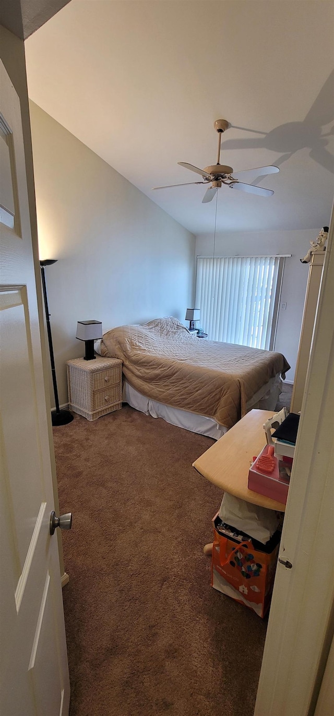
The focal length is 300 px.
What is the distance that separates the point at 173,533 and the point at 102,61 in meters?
3.27

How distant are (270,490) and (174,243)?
441cm

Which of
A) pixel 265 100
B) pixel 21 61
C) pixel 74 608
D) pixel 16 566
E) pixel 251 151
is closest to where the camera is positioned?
pixel 16 566

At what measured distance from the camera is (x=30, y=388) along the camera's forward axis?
2.25 ft

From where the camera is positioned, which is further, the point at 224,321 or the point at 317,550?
the point at 224,321

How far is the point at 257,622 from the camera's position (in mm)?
1365

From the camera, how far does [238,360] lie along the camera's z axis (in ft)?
11.0

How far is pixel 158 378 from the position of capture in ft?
10.5

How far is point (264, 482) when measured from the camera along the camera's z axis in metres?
1.14

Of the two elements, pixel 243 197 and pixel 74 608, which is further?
pixel 243 197

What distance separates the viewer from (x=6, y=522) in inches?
19.2

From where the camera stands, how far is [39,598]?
69 cm

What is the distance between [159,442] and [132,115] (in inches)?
116

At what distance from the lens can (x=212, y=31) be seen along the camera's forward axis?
181 centimetres

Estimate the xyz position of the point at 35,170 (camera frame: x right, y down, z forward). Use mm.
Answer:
(-1250, -1774, 2877)

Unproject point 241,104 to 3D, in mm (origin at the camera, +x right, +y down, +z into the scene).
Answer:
(548, -1859, 2221)

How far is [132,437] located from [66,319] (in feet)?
4.94

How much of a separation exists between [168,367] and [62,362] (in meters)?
1.23

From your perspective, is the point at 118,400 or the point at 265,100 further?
the point at 118,400

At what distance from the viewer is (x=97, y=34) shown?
2.00 metres

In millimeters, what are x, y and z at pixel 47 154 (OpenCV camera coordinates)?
(-1152, -1969, 2932)

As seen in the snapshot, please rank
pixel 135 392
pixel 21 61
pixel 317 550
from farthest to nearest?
pixel 135 392 → pixel 21 61 → pixel 317 550

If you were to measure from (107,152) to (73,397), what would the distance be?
2713 millimetres
